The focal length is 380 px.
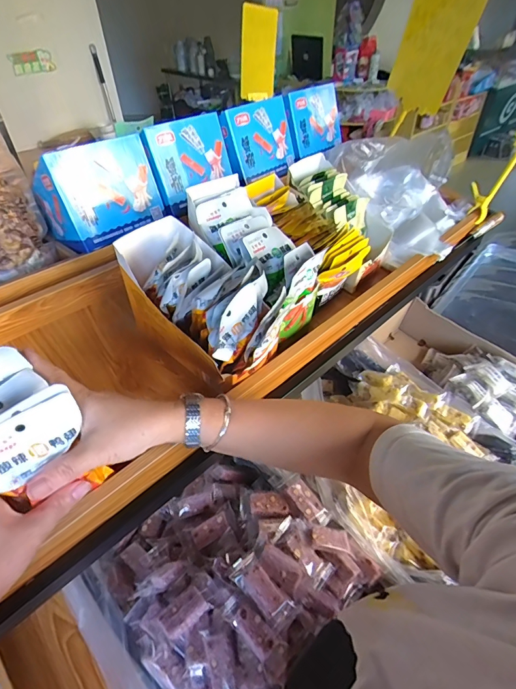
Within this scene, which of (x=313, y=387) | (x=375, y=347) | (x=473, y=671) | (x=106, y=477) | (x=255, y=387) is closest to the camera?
(x=473, y=671)

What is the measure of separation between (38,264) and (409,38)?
847 mm

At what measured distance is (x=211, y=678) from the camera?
485mm

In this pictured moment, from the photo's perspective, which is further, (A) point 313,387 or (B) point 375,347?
(B) point 375,347

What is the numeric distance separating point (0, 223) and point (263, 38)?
2.788 ft

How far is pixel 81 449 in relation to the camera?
1.079 ft

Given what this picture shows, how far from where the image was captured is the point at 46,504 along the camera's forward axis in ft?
1.10

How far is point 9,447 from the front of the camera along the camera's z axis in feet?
1.02

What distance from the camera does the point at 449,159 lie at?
782mm

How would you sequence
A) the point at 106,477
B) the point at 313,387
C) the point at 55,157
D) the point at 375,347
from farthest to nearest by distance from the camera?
1. the point at 375,347
2. the point at 313,387
3. the point at 55,157
4. the point at 106,477

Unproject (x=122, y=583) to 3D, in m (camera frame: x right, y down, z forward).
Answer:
(-0.218, 0.383, 0.606)

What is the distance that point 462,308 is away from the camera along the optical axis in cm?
120.6

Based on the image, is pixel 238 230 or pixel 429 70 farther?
pixel 429 70

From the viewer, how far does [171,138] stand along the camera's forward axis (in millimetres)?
670

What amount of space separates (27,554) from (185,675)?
338 millimetres

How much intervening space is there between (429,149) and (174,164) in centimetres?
54.2

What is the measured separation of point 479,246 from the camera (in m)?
1.31

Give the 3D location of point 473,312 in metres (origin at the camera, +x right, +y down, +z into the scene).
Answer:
(0.674, -0.099, 1.182)

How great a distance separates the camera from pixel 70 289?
0.57 meters

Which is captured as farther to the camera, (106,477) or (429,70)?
(429,70)

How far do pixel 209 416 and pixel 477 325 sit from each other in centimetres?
116.7

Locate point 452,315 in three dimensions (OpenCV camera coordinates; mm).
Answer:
(659, -98, 1276)

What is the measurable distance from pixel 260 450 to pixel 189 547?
0.36 metres
